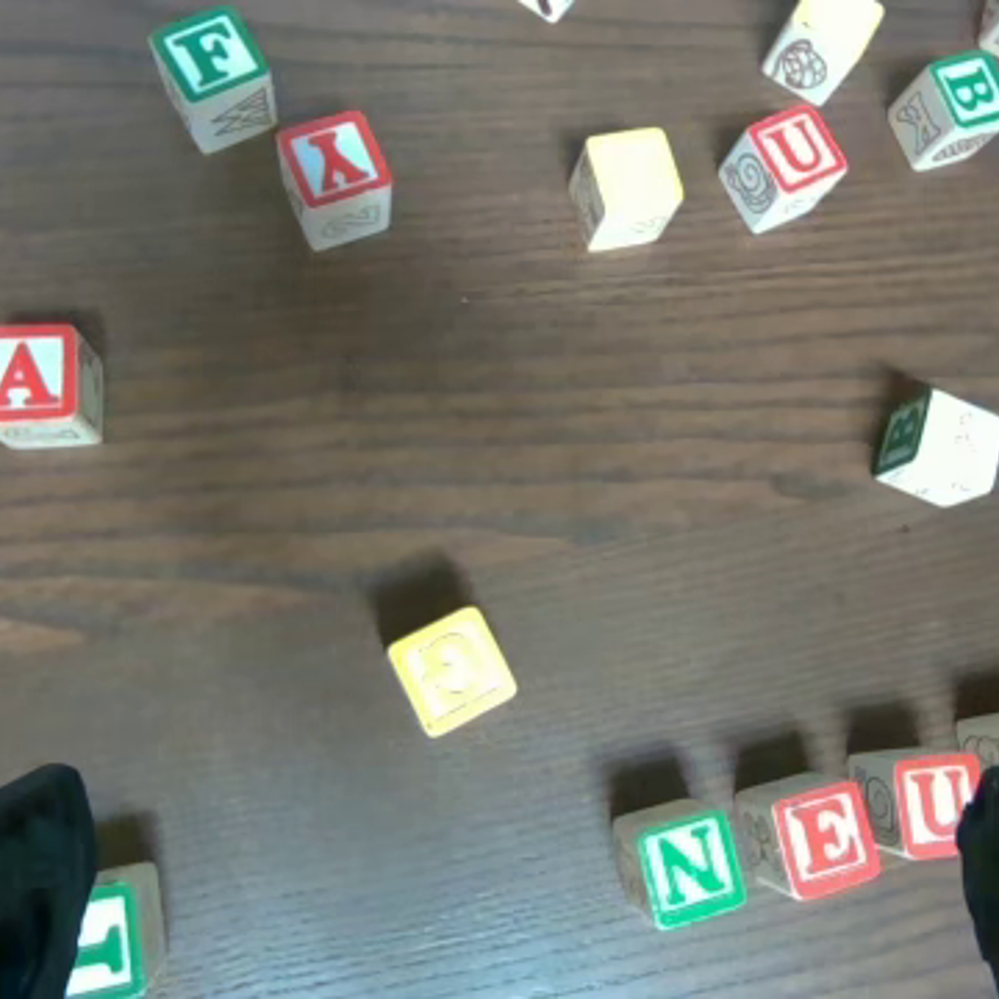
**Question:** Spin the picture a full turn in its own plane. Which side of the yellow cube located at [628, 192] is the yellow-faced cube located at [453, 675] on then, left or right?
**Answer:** left

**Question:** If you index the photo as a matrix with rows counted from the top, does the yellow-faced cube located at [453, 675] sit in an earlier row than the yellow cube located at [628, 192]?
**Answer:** no

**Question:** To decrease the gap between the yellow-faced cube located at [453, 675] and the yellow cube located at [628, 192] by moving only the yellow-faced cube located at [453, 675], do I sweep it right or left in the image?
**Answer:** right

